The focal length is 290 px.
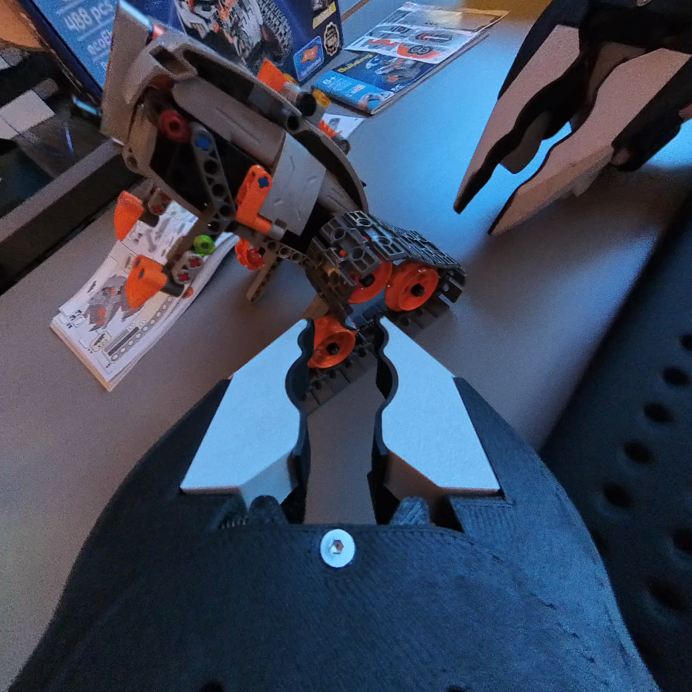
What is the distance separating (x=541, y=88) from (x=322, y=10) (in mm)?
363

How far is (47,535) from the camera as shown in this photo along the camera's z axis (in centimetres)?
19.0

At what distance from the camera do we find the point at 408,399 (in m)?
0.086

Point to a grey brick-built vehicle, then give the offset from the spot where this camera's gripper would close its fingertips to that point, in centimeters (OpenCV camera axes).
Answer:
(224, 123), offset (-4.2, -6.4, -5.0)

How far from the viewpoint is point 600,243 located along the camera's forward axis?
0.643ft

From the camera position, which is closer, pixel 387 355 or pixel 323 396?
pixel 387 355

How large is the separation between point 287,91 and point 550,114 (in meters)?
0.175

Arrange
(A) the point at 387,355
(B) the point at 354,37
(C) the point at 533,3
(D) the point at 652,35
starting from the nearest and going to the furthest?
(A) the point at 387,355 < (D) the point at 652,35 < (C) the point at 533,3 < (B) the point at 354,37

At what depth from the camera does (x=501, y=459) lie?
0.225 ft

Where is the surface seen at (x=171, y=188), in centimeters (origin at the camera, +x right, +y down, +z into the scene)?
(-6.4, -5.8, 10.7)

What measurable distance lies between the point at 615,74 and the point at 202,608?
25.8 centimetres

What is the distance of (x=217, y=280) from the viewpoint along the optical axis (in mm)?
262

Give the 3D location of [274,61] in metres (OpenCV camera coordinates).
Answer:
(-0.086, -0.343, 0.350)

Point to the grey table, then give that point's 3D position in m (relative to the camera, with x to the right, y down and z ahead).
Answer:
(543, 299), at (0.128, -0.030, 0.188)

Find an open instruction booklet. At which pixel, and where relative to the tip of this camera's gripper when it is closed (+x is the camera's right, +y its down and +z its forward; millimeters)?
(123,318), offset (-201, -11, 110)

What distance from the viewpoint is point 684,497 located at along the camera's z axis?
0.381 ft

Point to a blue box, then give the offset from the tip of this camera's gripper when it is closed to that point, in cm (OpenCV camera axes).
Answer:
[262,30], offset (-9.3, -33.8, 17.1)

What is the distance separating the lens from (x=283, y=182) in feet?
0.404

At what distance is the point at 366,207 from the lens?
0.158 metres

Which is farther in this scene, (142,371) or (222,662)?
(142,371)

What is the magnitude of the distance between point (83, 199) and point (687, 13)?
56.3 centimetres
